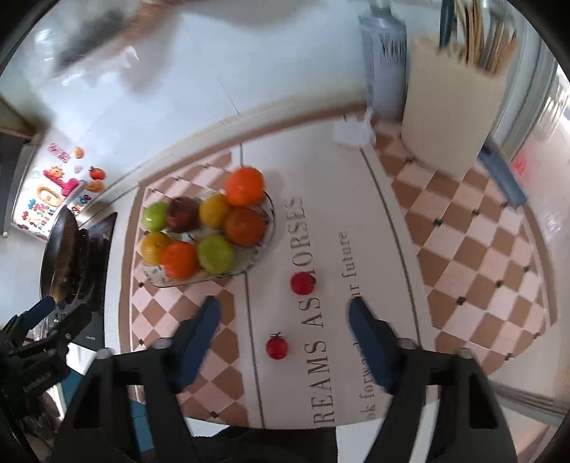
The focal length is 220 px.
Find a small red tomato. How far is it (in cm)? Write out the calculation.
Location: (276, 348)
Endpoints: (265, 346), (288, 346)
Span in the image = 288 − 265 = 23 px
Actual span ≈ 2.8 cm
Depth = focal length × actual span / span in the image = 220 × 2.8 / 23 = 26.8 cm
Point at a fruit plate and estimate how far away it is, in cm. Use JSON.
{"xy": [246, 258], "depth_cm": 32.2}
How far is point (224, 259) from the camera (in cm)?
29.4
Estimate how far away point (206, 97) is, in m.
0.355
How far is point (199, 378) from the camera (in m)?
0.286
